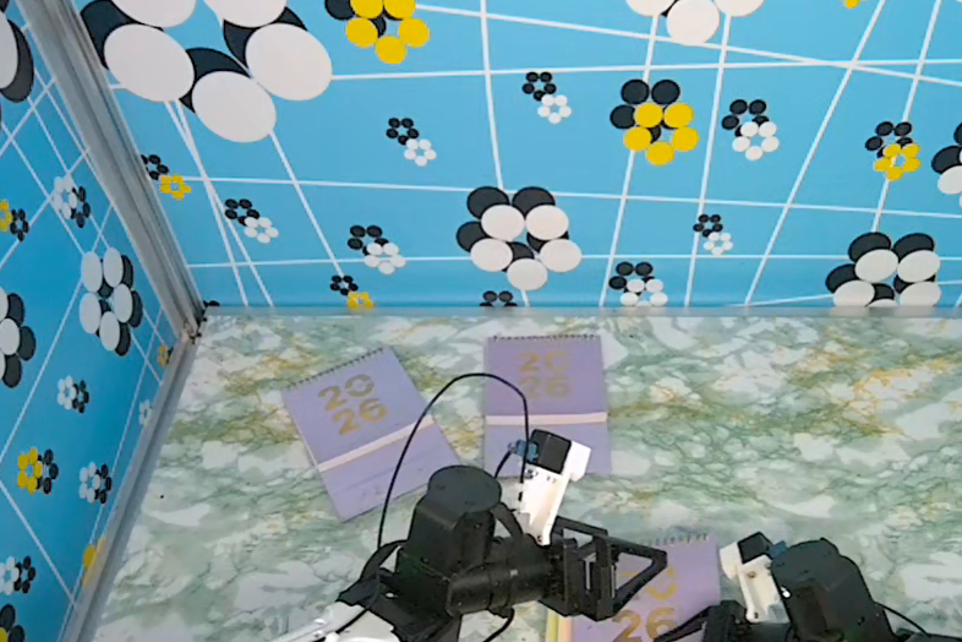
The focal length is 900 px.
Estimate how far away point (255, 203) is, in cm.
113.5
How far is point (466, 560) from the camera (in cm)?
68.8
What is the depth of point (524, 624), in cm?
94.4
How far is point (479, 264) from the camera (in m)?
1.21
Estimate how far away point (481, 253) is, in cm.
120.0
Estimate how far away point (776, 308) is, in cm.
127.6
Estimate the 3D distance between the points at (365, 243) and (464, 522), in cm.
63.3
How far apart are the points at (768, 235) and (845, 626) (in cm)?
61.7
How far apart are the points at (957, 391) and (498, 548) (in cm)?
69.5
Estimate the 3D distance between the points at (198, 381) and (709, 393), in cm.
65.4
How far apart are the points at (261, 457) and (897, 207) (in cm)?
84.5
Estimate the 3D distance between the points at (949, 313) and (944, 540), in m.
0.39
